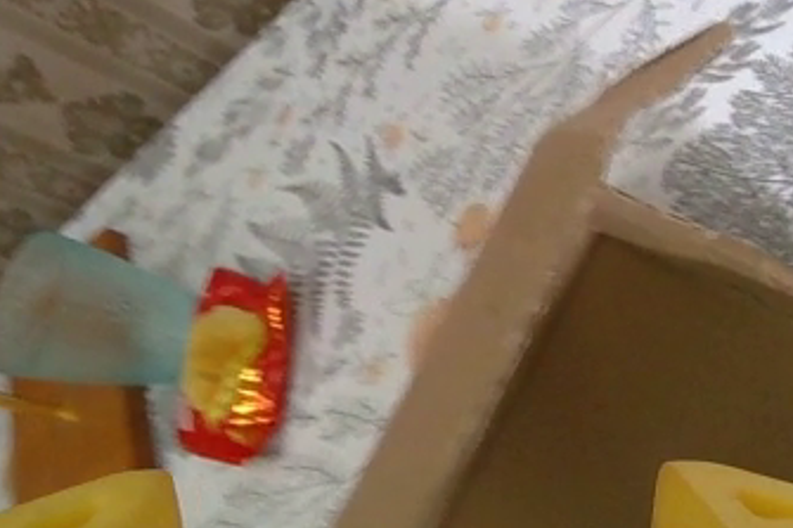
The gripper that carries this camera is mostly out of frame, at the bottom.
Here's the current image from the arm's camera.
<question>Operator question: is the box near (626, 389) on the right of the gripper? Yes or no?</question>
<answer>yes</answer>
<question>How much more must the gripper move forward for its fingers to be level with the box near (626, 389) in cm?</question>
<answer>approx. 21.2 centimeters</answer>
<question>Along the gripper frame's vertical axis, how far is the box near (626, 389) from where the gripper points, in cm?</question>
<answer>down 15.5 centimeters</answer>
